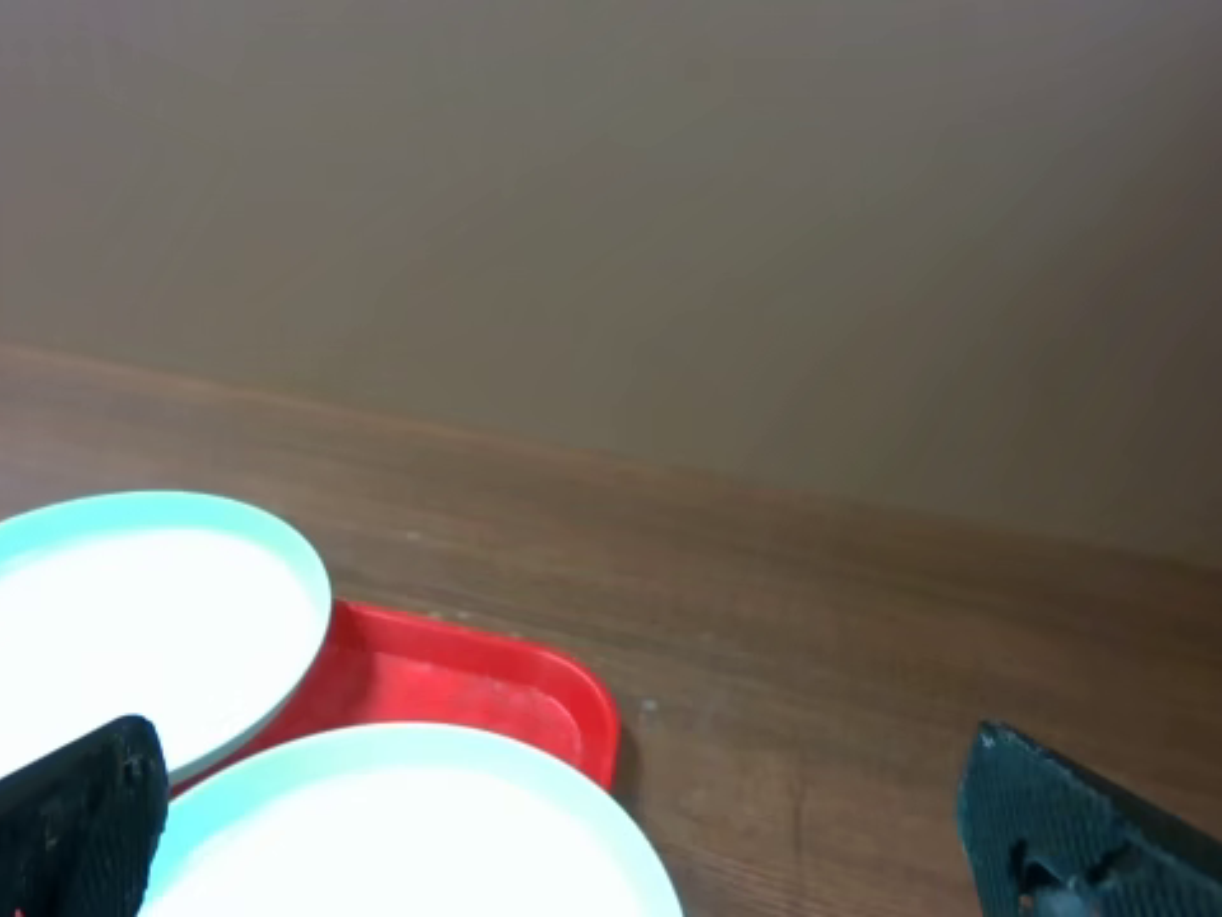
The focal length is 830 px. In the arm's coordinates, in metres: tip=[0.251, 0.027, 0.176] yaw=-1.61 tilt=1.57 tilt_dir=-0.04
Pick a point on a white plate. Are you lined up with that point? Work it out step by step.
White plate: pixel (131, 602)
Going straight down, the gripper lands: below the image
Error right in the image ≈ -0.184 m
Error up in the image ≈ 0.254 m
Image right, in the arm's axes = (cos(yaw), sin(yaw)) = (cos(-1.61), sin(-1.61)) = (-0.039, -0.999)
Image up, in the arm's axes = (-sin(yaw), cos(yaw)) = (0.999, -0.039)
Move = error right × image right + error up × image up = -0.184 × (-0.039, -0.999) + 0.254 × (0.999, -0.039) = (0.261, 0.174) m
Goal = tip + move = (0.251, 0.027) + (0.261, 0.174) = (0.512, 0.201) m
Distance to move = √(0.261² + 0.174²) = 0.314 m
Lined up (within 0.02 m)? 0.314 ≥ 0.02, so no
